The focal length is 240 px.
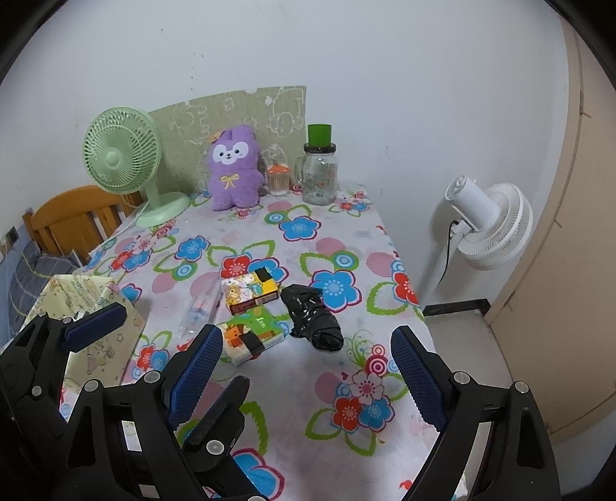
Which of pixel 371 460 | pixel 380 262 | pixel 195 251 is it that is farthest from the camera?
pixel 195 251

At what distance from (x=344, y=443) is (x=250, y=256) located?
12.83 inches

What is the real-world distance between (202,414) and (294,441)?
0.106 metres

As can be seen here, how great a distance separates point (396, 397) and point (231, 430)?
22.0 centimetres

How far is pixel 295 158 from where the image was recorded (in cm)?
60.8

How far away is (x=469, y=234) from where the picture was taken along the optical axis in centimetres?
58.0

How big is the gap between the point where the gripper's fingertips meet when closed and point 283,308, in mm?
200

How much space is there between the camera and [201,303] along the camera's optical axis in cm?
30.4

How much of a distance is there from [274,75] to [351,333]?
597mm

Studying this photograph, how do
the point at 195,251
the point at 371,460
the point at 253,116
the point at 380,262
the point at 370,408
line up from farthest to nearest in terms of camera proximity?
the point at 253,116
the point at 195,251
the point at 380,262
the point at 370,408
the point at 371,460

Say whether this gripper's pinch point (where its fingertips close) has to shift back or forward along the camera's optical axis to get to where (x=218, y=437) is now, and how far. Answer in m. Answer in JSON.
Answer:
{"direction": "back", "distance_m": 0.068}

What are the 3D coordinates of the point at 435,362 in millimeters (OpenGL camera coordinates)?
(52, -40, -79)

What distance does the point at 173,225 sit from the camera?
20.00 inches

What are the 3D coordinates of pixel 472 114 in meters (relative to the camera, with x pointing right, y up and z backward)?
(0.508, 0.456, -0.481)

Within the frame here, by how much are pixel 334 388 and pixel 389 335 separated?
4.00 inches

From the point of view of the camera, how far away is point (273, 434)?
0.196 metres

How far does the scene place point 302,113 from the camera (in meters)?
0.525

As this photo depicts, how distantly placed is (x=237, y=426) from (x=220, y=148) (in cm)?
58.5

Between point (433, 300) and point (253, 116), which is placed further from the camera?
point (433, 300)

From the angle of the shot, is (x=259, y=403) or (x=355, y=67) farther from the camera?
(x=355, y=67)

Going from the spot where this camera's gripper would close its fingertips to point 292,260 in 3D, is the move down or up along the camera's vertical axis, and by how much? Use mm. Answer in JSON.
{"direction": "up", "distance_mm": 43}

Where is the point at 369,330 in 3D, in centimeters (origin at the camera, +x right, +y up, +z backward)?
(8.3, -8.6, -29.3)

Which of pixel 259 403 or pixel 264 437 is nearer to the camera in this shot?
pixel 264 437

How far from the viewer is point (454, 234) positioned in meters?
0.594

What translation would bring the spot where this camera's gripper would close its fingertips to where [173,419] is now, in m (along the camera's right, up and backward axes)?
(-0.043, -0.013, 0.074)

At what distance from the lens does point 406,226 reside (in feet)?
2.489

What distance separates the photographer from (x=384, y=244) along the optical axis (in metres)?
0.431
